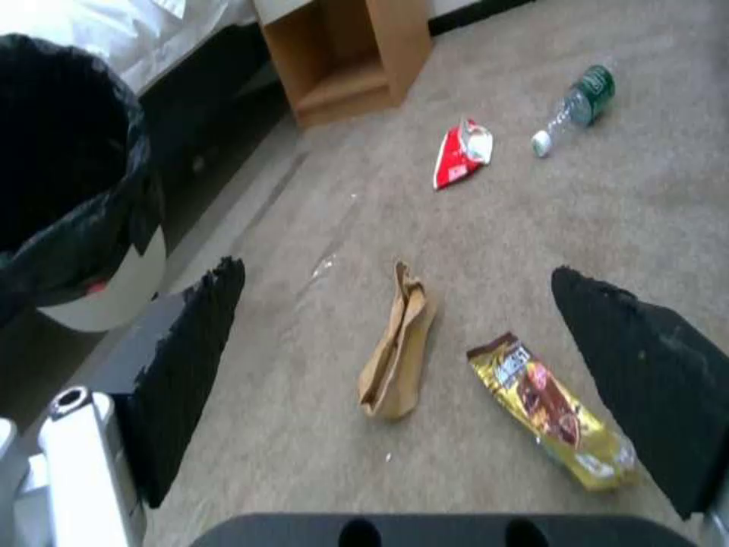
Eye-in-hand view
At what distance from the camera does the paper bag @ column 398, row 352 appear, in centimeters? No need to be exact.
around 47 centimeters
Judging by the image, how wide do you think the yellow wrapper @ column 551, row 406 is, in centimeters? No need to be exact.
around 6 centimeters
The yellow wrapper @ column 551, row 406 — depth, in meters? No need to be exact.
around 0.40 meters
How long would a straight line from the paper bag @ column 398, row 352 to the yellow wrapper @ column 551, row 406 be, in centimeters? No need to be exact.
around 18 centimeters
